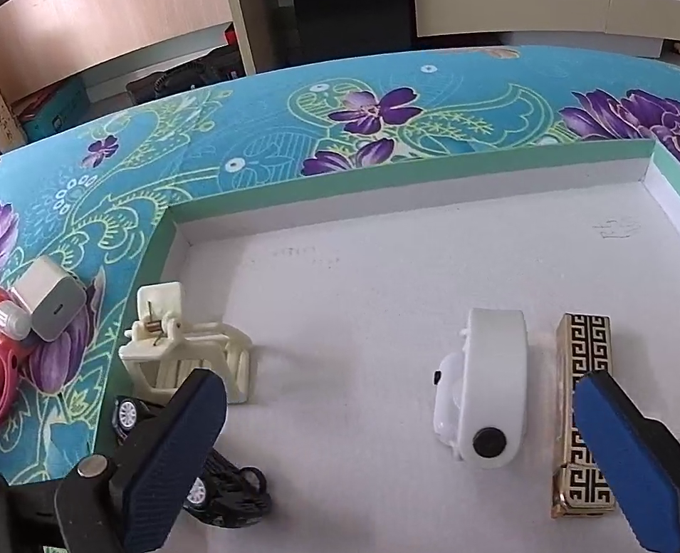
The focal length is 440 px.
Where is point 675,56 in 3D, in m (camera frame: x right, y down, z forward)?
(1.276, -0.850, 1.156)

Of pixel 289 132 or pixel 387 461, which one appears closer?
pixel 387 461

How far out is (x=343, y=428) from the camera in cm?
16.4

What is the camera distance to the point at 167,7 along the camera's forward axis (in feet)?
3.741

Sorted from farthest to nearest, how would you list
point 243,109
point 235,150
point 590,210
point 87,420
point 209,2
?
point 209,2 > point 243,109 > point 235,150 > point 590,210 > point 87,420

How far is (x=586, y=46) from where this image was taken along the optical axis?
114.7cm

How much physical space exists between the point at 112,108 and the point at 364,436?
1.722m

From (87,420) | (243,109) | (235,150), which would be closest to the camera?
(87,420)

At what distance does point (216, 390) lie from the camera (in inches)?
4.29

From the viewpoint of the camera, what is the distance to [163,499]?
0.255 ft

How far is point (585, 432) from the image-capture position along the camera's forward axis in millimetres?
96

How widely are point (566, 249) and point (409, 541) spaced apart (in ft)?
0.505

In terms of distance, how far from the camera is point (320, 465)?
0.513 feet

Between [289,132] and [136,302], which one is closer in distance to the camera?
[136,302]

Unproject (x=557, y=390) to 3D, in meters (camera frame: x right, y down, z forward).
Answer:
(0.084, 0.046, 0.152)

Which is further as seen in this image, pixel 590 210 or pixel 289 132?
pixel 289 132

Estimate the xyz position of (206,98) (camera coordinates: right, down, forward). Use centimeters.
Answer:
(-12.5, -15.7, 35.8)

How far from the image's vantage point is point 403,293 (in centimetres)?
20.0

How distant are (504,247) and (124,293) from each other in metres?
0.215

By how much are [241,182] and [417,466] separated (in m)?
0.206

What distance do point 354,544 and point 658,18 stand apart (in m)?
1.667

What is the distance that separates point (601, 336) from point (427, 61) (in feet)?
0.920

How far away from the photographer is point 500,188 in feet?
0.732
